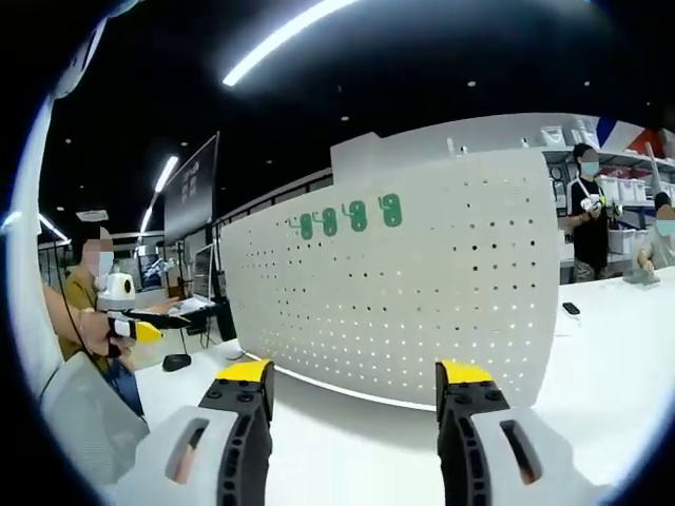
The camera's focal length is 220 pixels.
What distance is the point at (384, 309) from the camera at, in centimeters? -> 31.6 cm, roughly.
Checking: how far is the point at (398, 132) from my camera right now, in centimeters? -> Estimated at 276.9 cm.
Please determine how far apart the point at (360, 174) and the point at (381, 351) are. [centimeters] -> It's about 279.6 cm.
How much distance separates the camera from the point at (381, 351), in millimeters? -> The depth is 323 mm.
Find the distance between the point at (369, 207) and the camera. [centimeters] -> 31.0 cm or so.
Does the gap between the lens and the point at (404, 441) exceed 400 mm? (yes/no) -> No.
